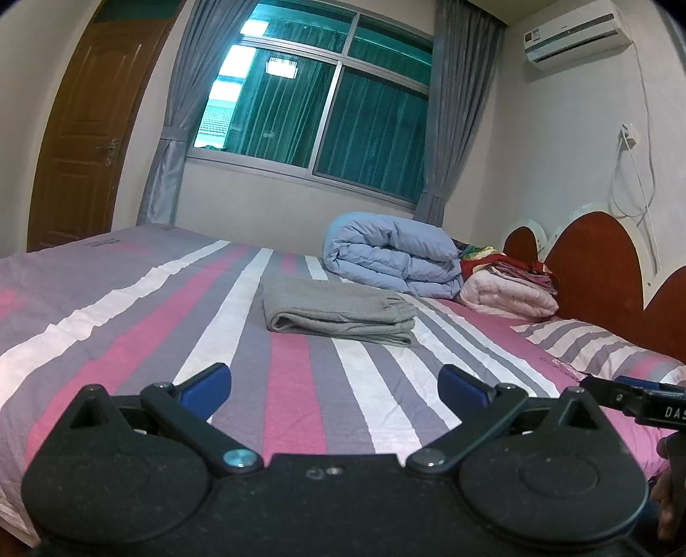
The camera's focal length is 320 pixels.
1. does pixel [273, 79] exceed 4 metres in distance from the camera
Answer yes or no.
No
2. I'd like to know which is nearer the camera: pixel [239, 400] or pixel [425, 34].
Pixel [239, 400]
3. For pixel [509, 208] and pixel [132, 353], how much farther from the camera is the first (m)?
Around 1.51 metres
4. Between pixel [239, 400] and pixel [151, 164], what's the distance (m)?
Around 1.84 metres
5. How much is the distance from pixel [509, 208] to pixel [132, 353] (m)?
Around 2.13 metres
